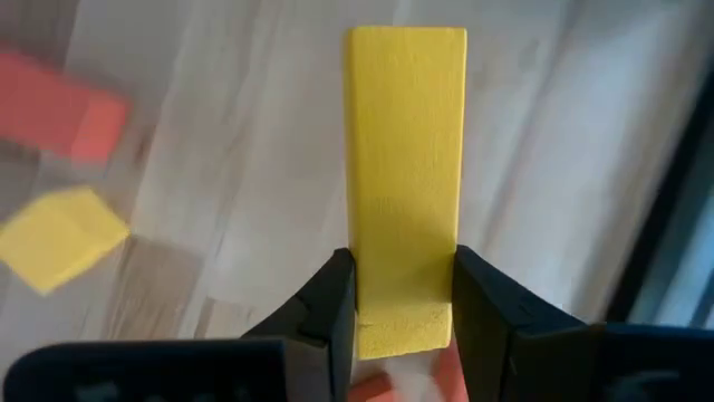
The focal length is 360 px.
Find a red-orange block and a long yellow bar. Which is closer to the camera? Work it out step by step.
Red-orange block: at (56, 112), depth: about 13.9 cm
Long yellow bar: at (404, 178), depth: about 9.1 cm
Comparison: 9.1 < 13.9
Closer to the camera: long yellow bar
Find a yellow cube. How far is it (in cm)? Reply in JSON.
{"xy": [58, 237], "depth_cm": 14.6}
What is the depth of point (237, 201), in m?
0.183
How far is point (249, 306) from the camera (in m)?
0.193
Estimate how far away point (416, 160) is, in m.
0.090
